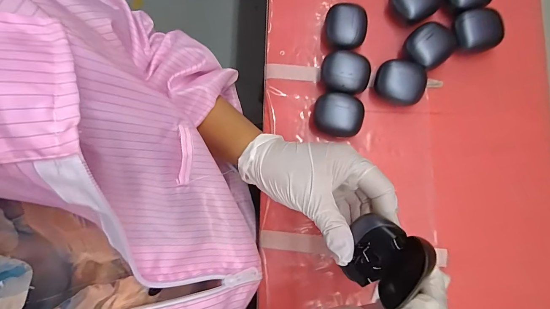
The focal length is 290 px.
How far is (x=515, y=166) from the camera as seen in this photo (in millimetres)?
343

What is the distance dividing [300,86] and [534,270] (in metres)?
0.34

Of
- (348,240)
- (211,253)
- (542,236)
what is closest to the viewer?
(348,240)

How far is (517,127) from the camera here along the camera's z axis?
0.35 metres

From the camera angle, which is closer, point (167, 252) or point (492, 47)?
point (167, 252)

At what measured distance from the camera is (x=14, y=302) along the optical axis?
134 mm

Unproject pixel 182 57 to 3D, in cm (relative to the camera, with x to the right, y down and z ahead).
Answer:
(-9.1, -9.6, 28.9)

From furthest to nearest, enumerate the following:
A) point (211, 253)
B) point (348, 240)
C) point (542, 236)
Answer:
point (542, 236), point (211, 253), point (348, 240)

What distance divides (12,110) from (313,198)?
17.8 centimetres

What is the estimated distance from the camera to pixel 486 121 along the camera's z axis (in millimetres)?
354

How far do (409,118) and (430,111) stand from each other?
27 mm

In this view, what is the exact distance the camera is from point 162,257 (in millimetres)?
219

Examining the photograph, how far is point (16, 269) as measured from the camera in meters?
0.13

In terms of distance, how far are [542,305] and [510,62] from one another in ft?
0.91

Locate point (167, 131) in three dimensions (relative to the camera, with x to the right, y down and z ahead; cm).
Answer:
(-7.6, -1.6, 20.9)

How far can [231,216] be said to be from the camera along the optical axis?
0.823 ft

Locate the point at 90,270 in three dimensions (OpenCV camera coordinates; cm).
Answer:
(-11.9, 7.5, 19.0)

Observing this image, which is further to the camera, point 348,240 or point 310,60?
point 310,60

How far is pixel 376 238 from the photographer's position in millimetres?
212

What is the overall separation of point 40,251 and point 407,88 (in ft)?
1.17

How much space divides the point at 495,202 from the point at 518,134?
8.7 cm

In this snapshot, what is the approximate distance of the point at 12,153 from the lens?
11.2 cm

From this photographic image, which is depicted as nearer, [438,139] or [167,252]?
[167,252]
